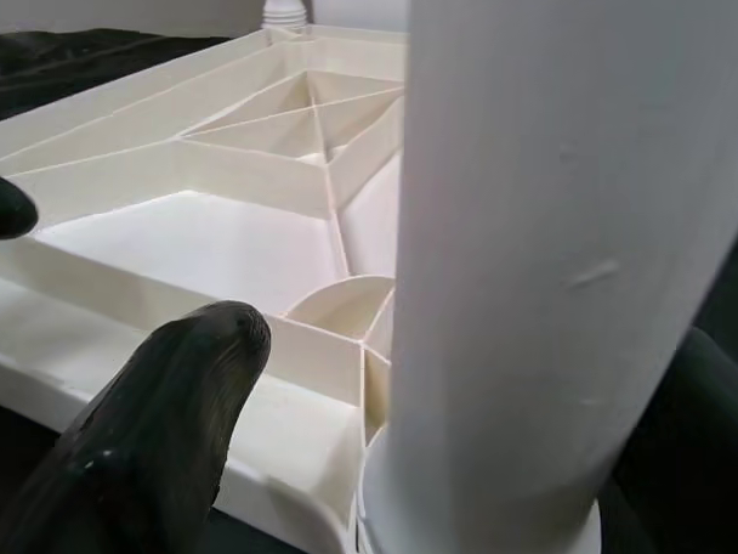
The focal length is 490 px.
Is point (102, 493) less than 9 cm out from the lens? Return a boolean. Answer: true
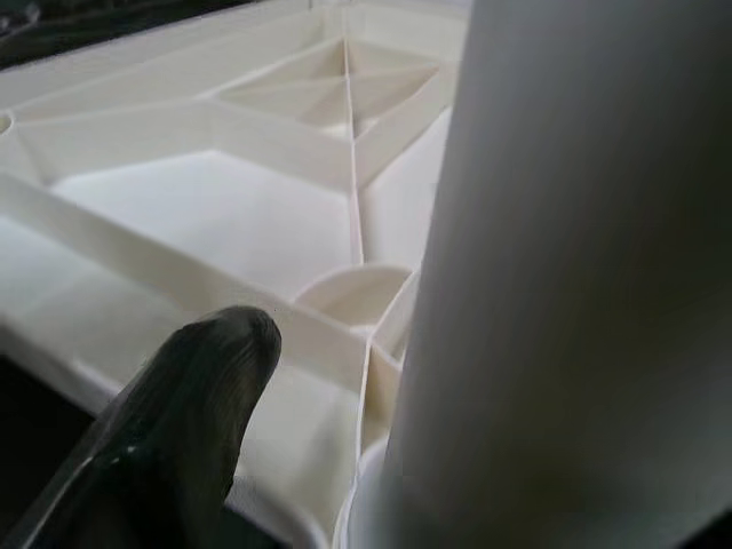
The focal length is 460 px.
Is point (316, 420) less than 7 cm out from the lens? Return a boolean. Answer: false
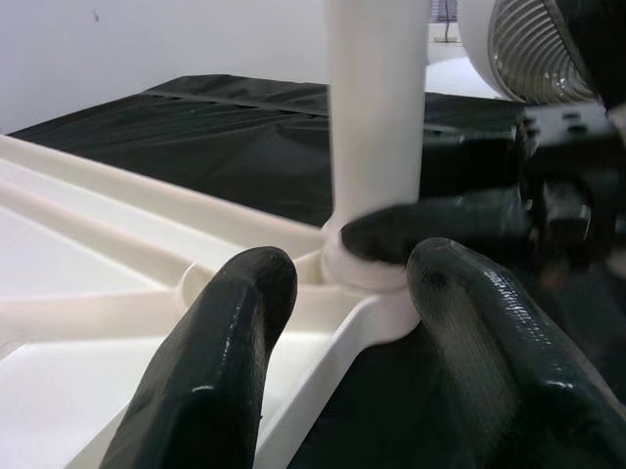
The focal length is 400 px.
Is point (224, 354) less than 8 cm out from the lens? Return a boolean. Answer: true
